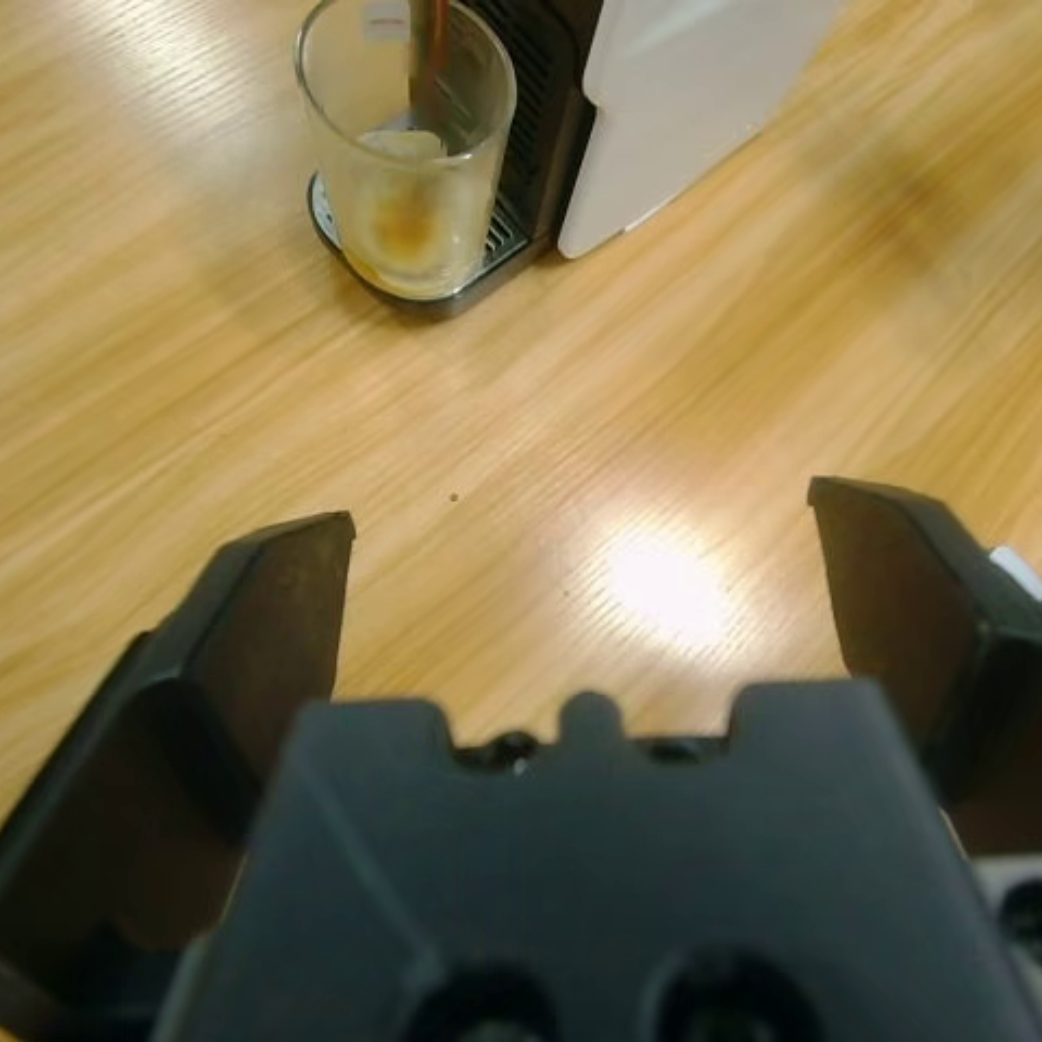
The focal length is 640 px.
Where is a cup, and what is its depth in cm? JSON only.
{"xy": [409, 103], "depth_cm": 27.7}
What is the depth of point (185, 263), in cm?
29.0
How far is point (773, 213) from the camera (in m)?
0.376
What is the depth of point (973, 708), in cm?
7.8
